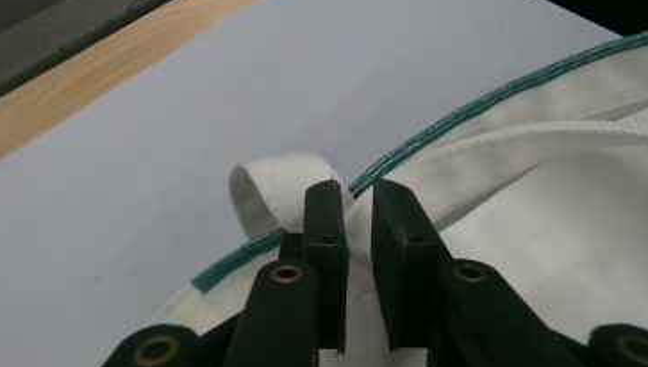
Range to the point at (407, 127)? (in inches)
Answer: It's roughly 10.7 inches from the lens.
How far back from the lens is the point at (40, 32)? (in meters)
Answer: Close to 1.166 meters.
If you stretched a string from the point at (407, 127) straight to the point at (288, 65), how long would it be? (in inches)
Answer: About 4.1 inches.
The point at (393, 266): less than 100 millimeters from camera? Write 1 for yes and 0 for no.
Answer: 1
